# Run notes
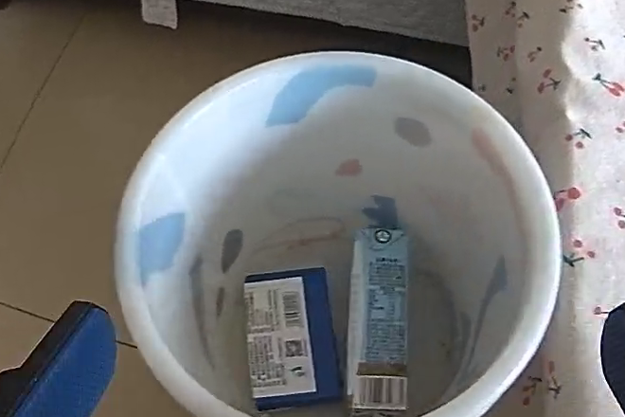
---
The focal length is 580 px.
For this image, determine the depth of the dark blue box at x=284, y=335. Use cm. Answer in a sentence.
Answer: Seen from the camera, the dark blue box at x=284, y=335 lies at a depth of 34.9 centimetres.
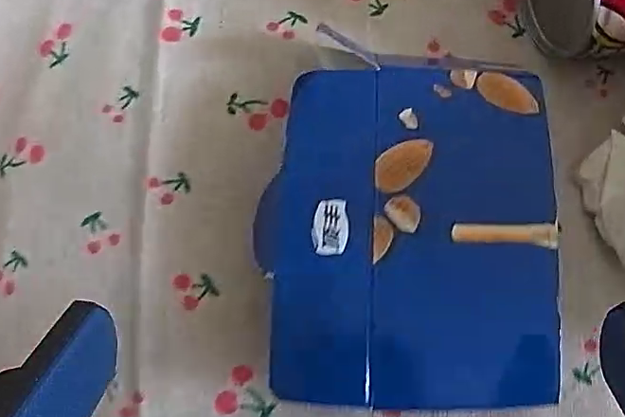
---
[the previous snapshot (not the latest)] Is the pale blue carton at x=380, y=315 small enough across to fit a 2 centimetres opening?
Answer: No.
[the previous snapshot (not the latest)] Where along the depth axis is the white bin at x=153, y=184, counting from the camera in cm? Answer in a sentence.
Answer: The distance between the lens and the white bin at x=153, y=184 is 24.0 centimetres.
